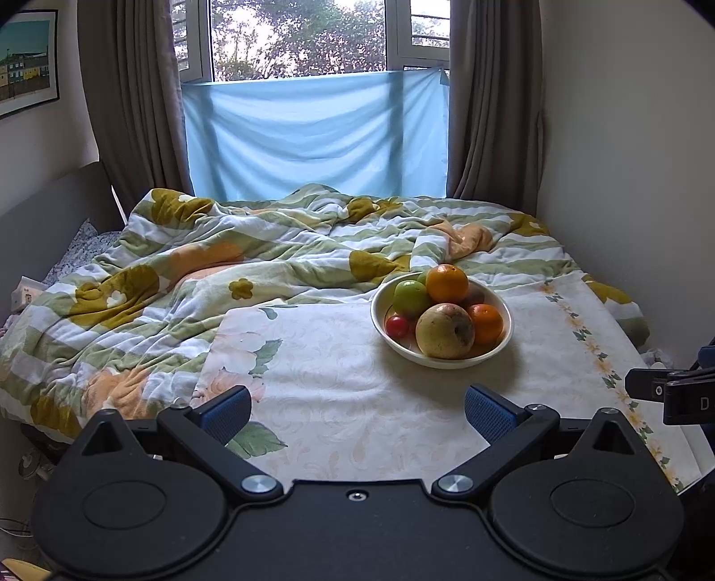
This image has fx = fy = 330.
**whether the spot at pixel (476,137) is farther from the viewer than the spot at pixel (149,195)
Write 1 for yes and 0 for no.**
1

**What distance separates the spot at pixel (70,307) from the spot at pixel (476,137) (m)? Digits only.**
1.625

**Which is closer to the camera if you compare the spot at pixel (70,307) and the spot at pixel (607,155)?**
spot at pixel (70,307)

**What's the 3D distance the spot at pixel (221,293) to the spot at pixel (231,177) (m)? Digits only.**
0.966

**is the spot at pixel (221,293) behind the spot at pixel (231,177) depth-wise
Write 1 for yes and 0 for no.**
0

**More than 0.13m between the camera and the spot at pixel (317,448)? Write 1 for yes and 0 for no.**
1

